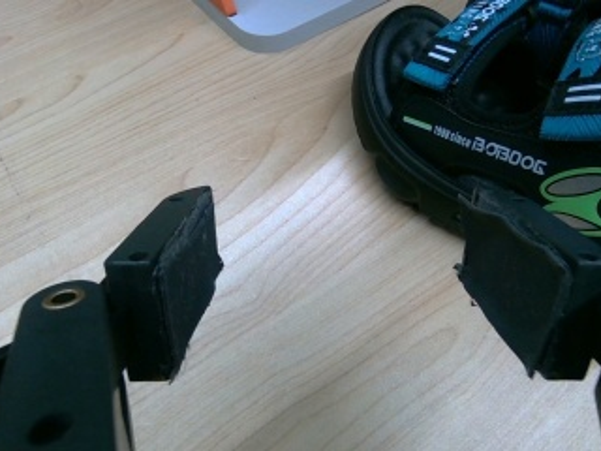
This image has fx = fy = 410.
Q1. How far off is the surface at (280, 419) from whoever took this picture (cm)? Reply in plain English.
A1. In this image, the depth of the surface at (280, 419) is roughly 14.5 cm.

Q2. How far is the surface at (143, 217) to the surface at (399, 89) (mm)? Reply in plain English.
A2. The surface at (143, 217) and the surface at (399, 89) sit about 126 mm from each other.

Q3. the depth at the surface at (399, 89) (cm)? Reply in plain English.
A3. The camera is separated from the surface at (399, 89) by 17.1 cm.

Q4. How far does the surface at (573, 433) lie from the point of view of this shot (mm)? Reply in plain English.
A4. In this image, the depth of the surface at (573, 433) is roughly 141 mm.

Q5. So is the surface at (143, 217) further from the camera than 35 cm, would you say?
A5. no

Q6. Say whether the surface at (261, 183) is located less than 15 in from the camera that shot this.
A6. yes

